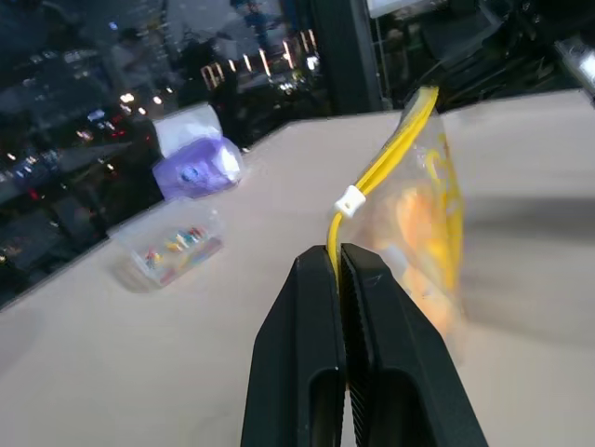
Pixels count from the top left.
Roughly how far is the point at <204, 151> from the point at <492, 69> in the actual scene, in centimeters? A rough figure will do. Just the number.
43
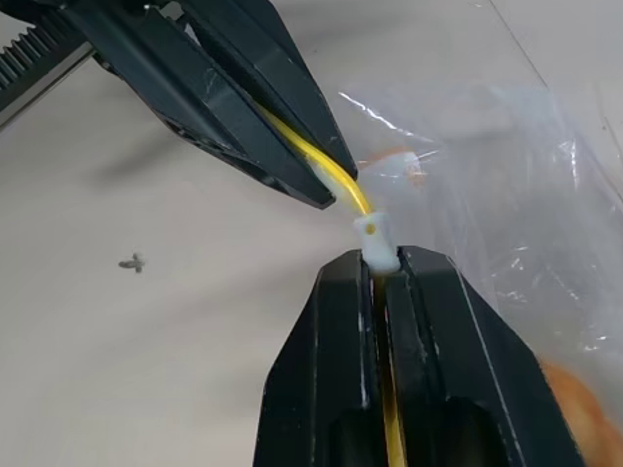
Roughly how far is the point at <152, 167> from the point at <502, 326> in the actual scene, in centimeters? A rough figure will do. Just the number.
16
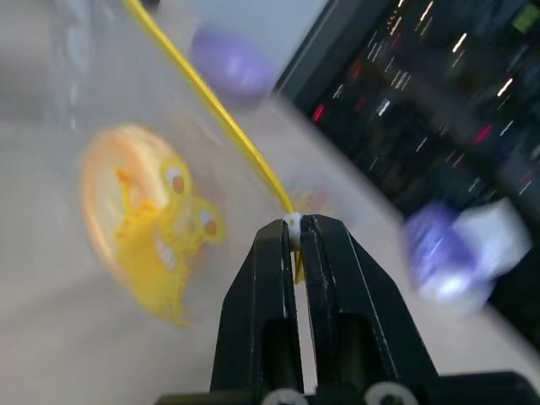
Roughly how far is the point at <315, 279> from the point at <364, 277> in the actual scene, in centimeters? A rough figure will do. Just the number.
1
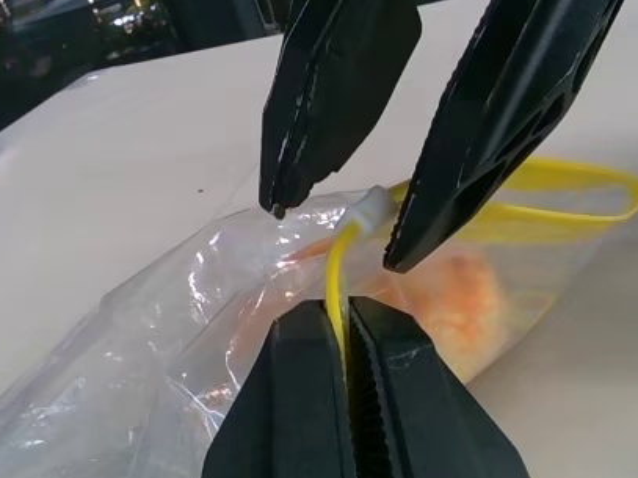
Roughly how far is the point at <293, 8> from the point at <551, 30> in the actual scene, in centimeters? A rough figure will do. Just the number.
5
